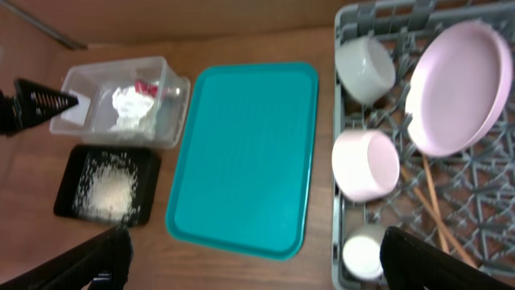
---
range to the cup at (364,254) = 352 mm.
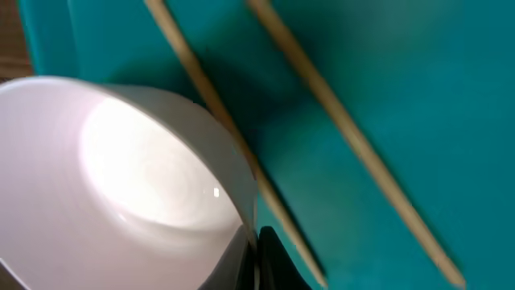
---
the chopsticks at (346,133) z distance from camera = 128 mm.
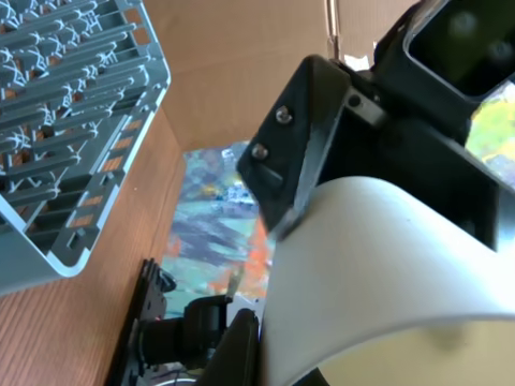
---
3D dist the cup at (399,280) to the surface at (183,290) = 1129 mm.
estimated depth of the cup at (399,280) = 65 mm.
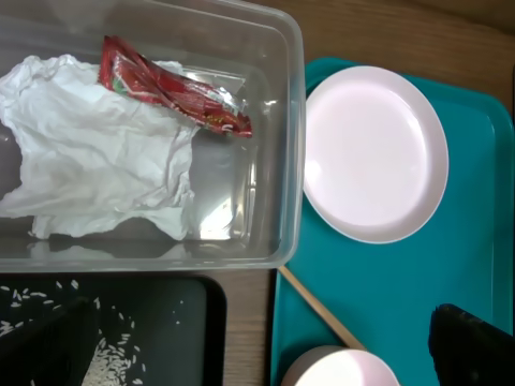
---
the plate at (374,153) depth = 380 mm.
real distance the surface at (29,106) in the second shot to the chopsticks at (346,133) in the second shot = 133 mm.
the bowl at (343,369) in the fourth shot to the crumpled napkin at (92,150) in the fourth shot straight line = 300 mm.
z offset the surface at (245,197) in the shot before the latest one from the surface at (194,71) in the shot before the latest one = 203 mm.
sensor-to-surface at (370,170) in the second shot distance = 132 mm.
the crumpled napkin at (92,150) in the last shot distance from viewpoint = 273 mm.
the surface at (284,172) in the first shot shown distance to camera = 532 mm.
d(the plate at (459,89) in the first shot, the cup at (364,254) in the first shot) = 269 mm.
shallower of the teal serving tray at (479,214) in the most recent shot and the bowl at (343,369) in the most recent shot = The bowl.
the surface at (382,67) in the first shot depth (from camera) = 429 mm.
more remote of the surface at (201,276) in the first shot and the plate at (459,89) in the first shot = The surface at (201,276) in the first shot.
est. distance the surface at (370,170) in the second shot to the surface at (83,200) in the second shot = 149 mm.
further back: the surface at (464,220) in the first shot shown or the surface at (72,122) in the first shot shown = The surface at (72,122) in the first shot shown.
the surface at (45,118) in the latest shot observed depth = 260 mm.
